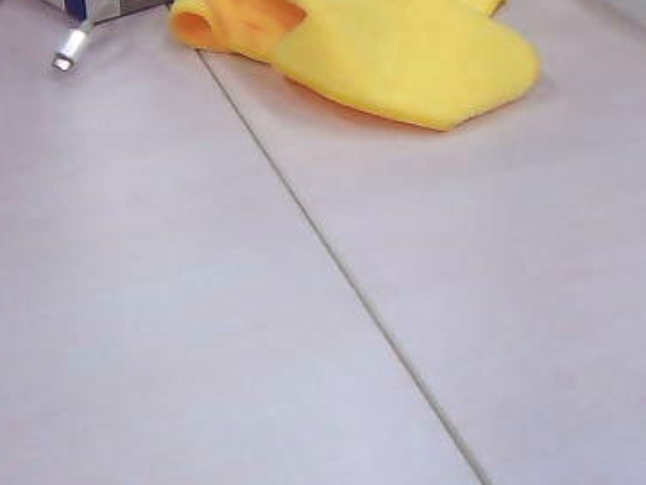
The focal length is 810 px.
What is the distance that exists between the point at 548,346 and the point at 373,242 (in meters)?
0.092

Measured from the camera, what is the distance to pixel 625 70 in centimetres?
52.8

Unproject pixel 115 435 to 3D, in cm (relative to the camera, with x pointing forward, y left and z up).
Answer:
(27.1, 6.8, -6.4)

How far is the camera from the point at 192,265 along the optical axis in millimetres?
342

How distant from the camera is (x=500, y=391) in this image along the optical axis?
0.970 feet

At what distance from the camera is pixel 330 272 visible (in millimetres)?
344

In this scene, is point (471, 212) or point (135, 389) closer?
point (135, 389)

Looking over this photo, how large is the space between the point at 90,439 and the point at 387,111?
240 millimetres

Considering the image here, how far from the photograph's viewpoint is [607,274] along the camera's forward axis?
0.356 m

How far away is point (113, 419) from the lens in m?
0.277

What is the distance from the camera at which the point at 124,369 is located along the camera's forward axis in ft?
0.967

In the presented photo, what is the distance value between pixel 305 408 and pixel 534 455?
0.082 m

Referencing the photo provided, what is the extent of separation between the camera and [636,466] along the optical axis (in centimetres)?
27.1

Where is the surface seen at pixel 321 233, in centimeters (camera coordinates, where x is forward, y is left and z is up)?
(36.7, 0.1, 0.4)

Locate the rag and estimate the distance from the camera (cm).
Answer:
(357,20), 45.3 cm

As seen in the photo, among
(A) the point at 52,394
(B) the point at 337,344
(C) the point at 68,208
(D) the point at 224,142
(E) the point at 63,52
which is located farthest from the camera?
(E) the point at 63,52

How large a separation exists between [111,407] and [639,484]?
18.2 centimetres

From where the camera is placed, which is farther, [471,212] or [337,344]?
[471,212]
